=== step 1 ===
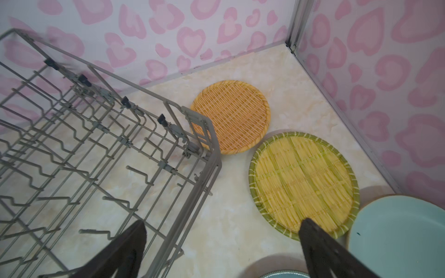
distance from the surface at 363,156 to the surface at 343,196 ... 10 centimetres
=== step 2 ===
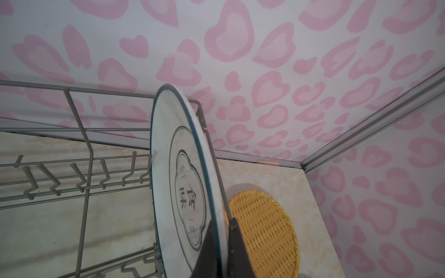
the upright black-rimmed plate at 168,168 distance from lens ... 18 centimetres
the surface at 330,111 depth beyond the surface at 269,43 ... 13 centimetres
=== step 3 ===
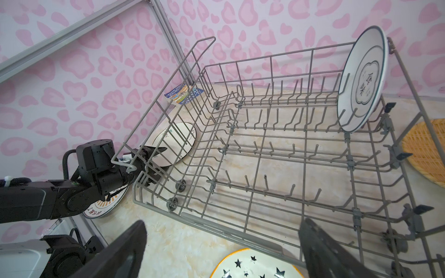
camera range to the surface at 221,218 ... 39 centimetres
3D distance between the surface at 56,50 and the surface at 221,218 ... 68 centimetres
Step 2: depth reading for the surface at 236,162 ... 41 centimetres
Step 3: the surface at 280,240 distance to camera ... 32 centimetres
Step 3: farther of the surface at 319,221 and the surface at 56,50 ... the surface at 56,50
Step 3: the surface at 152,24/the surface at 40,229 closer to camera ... the surface at 40,229
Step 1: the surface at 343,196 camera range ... 26 centimetres
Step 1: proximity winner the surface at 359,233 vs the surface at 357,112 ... the surface at 359,233
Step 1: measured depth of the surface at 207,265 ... 25 centimetres
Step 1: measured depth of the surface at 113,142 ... 36 centimetres
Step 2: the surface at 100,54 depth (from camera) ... 22 centimetres
